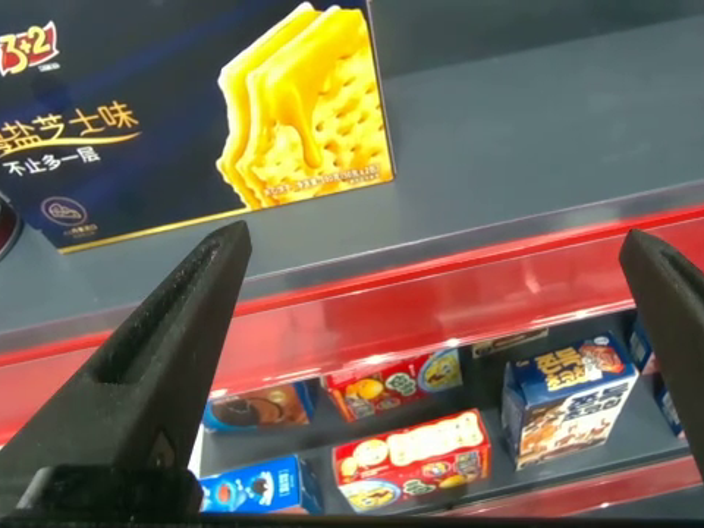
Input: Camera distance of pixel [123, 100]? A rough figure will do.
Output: 180 mm
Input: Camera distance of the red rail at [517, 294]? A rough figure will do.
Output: 209 mm
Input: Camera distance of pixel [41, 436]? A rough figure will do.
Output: 74 mm
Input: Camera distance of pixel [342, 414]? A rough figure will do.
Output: 545 mm
